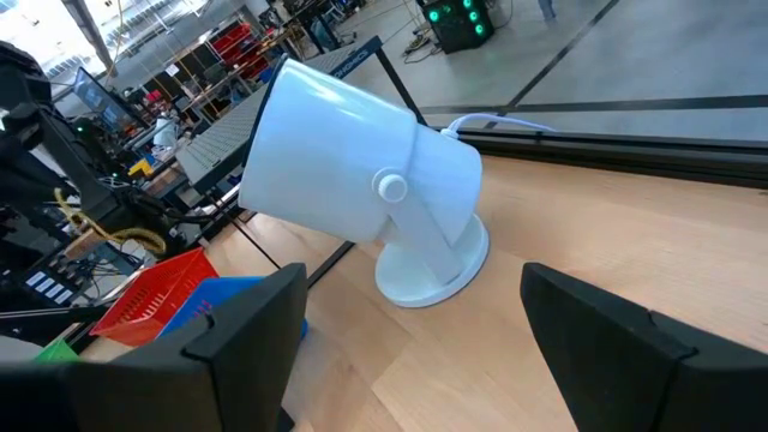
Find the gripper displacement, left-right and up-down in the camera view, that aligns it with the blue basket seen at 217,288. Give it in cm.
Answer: Left 18.8cm, then down 16.7cm
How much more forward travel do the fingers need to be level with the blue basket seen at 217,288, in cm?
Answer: 26.6cm
